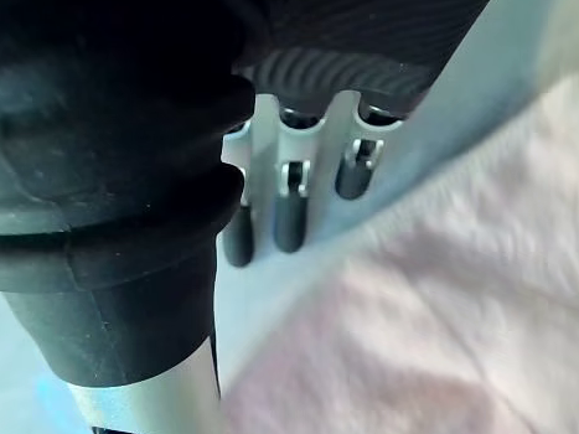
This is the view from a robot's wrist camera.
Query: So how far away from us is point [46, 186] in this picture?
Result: approximately 1.9 in
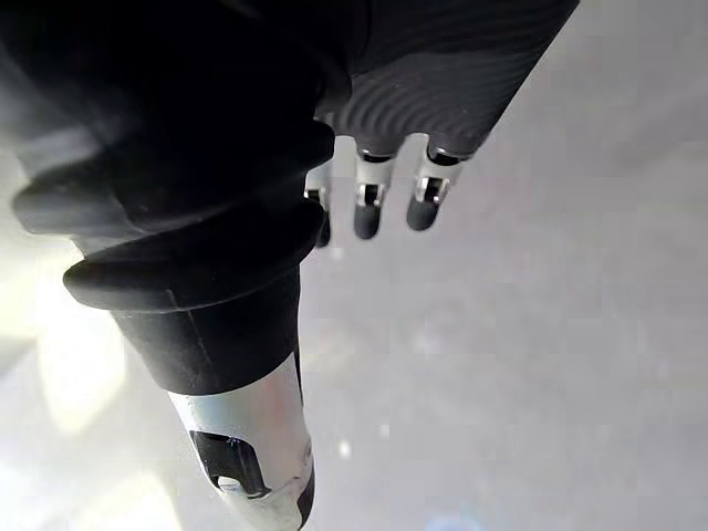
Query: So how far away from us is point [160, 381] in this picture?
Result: approximately 2.8 in
